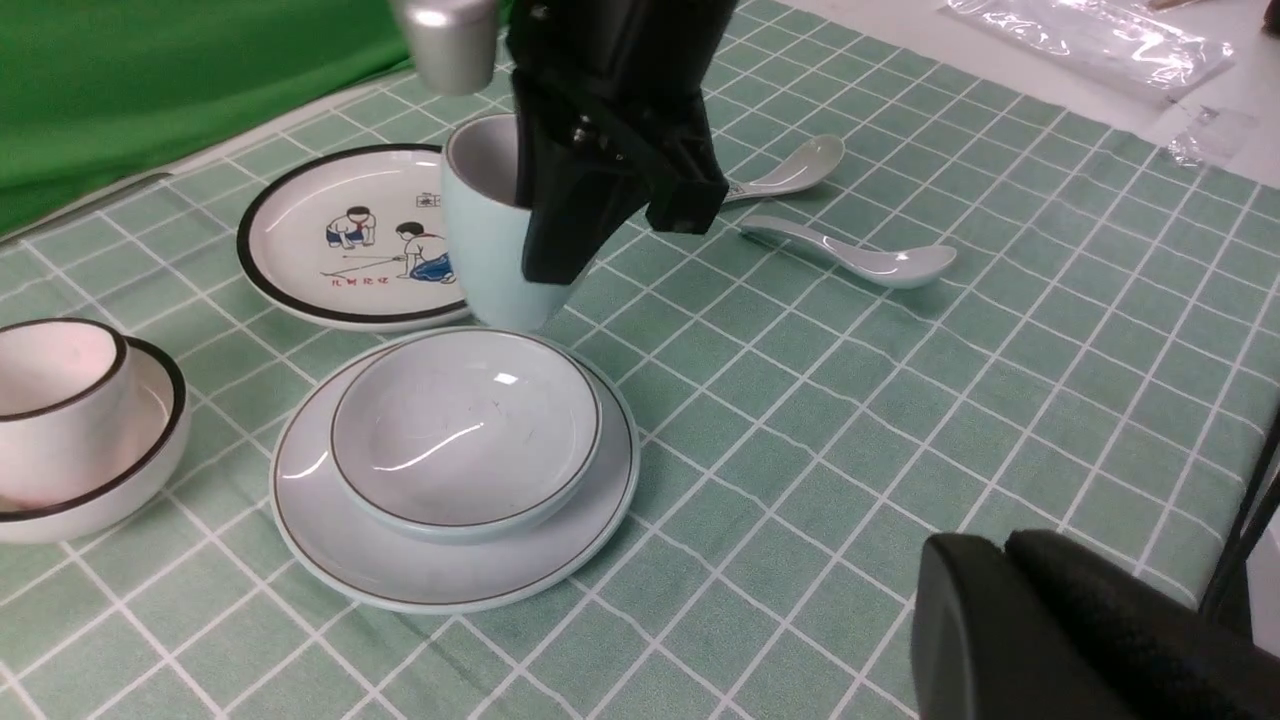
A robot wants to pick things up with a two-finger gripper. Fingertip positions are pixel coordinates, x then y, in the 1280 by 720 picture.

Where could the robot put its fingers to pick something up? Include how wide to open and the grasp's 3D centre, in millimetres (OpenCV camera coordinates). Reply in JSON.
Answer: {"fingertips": [[776, 153], [847, 190]], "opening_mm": 66, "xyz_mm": [126, -150, 677]}

